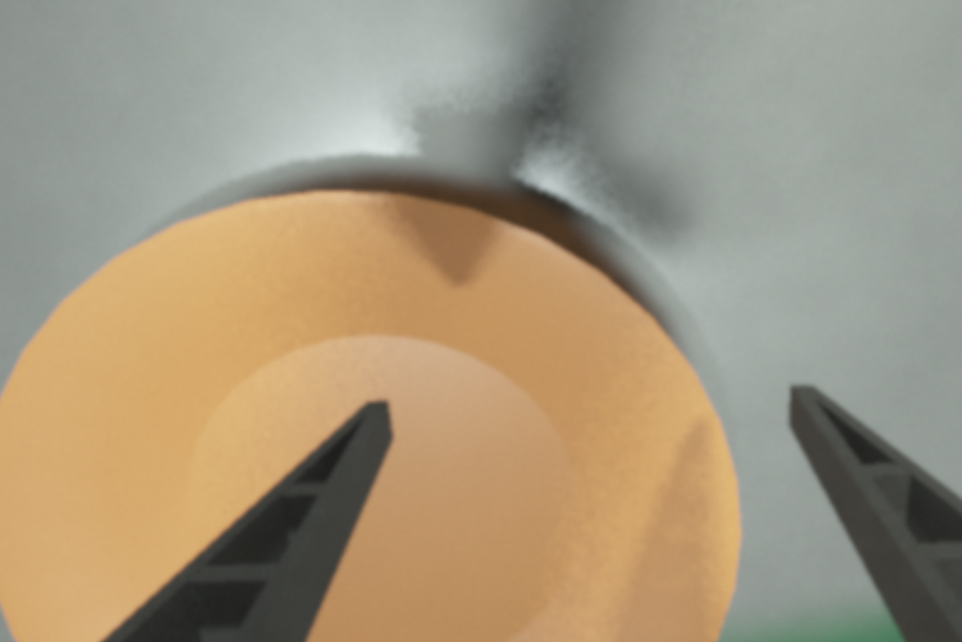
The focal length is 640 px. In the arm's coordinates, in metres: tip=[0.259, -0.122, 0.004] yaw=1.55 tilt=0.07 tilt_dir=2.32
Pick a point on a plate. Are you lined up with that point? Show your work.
Plate: pixel (481, 505)
Spot straight below the gripper: (576, 321)
Gap right in the picture ≈ -0.032 m
Gap up in the picture ≈ -0.064 m
Picture right, in the arm's axes = (cos(yaw), sin(yaw)) = (cos(1.55), sin(1.55)) = (0.021, 1.000)
Picture up, in the arm's axes = (-sin(yaw), cos(yaw)) = (-1.000, 0.021)
Move = gap right × picture right + gap up × picture up = -0.032 × (0.021, 1.000) + (-0.064) × (-1.000, 0.021) = (0.063, -0.033) m
Target = tip + move = (0.259, -0.122) + (0.063, -0.033) = (0.322, -0.155) m
Length of the move = √(0.063² + (-0.033)²) = 0.071 m
Lined up (within 0.02 m)? 0.071 ≥ 0.02, so no
